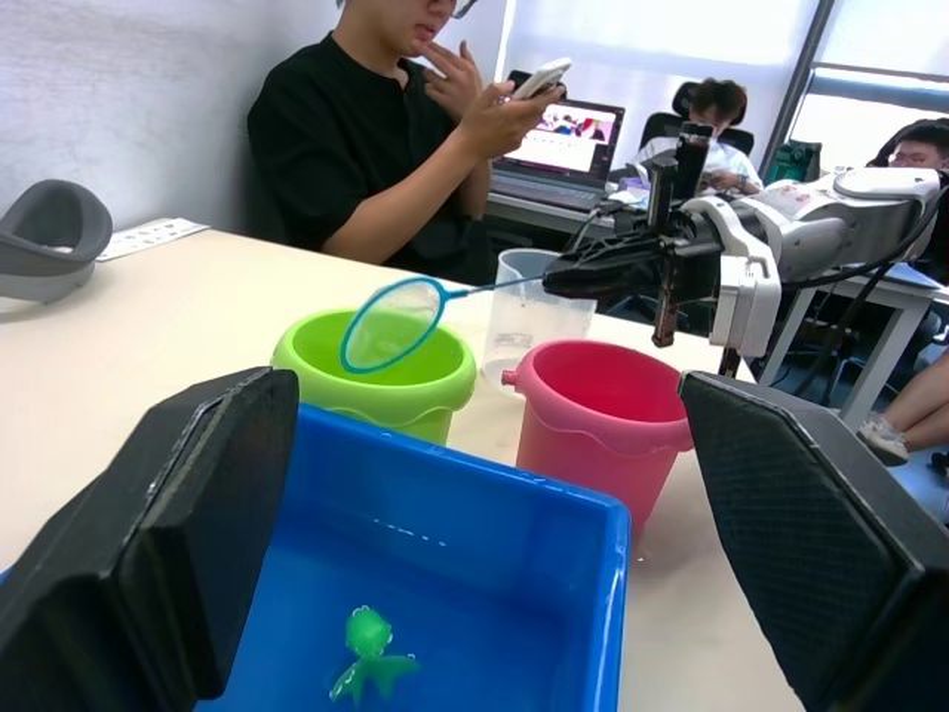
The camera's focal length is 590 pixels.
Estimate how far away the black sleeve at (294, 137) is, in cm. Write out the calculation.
True size ≈ 25.2 cm
Endpoints: (268, 79), (336, 231)
Size in pixels = sqrt((336 - 268)^2 + (231 - 79)^2) = 167 px
Depth = focal length * true size / size in pixels = 590 * 25.2 / 167 = 89.0 cm
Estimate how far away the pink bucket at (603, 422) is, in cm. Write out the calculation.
True size ≈ 10.5 cm
Endpoints: (514, 371), (674, 462)
Size in pixels = sqrt((674 - 514)^2 + (462 - 371)^2) = 184 px
Depth = focal length * true size / size in pixels = 590 * 10.5 / 184 = 33.7 cm
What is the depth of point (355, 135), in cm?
93.1
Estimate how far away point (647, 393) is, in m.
0.405
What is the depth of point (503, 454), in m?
0.426
